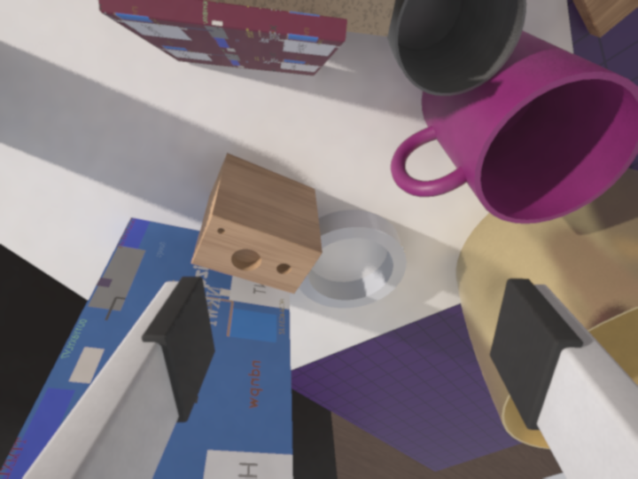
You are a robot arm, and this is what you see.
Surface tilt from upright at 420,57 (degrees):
9
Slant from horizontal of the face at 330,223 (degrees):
90
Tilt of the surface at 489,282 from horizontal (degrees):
84
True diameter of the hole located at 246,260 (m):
0.019
